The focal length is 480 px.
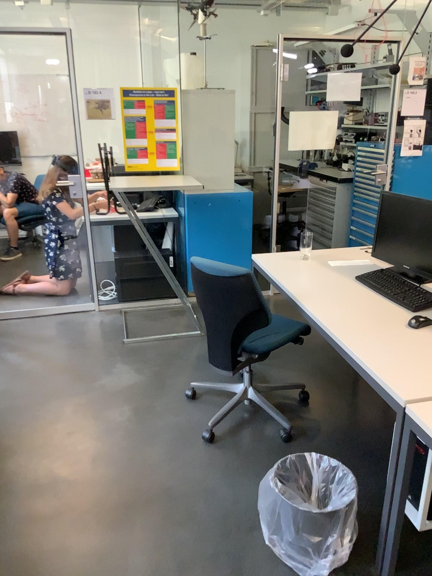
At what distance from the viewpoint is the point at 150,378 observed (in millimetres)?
2963

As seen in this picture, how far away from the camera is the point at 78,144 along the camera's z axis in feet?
11.5

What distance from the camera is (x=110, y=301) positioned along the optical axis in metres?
4.09

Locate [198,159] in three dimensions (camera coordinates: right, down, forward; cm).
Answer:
(-14, -98, 387)

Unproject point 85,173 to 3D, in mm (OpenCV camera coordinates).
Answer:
(-959, -802, 3551)

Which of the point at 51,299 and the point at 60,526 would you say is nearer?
the point at 60,526

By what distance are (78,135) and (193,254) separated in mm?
1292

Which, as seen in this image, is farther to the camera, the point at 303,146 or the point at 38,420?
the point at 303,146

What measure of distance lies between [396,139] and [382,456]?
2.90 m

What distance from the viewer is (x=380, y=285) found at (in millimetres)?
2324

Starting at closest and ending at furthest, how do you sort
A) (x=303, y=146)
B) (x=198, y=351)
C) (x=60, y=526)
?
(x=60, y=526)
(x=198, y=351)
(x=303, y=146)

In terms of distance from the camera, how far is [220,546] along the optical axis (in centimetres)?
181

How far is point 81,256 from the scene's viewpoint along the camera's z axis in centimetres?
406

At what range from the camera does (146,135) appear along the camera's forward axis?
363 centimetres

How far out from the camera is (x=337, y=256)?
283 centimetres

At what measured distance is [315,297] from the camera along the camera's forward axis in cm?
223

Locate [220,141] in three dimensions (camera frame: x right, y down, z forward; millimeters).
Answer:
(43, -1118, 3834)

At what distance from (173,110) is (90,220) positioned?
110 cm

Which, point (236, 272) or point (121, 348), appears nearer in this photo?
point (236, 272)

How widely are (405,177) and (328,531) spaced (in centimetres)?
326

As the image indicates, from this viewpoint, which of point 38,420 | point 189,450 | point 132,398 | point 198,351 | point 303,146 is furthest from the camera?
point 303,146

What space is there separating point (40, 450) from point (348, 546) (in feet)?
4.82

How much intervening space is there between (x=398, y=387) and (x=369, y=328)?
427 millimetres
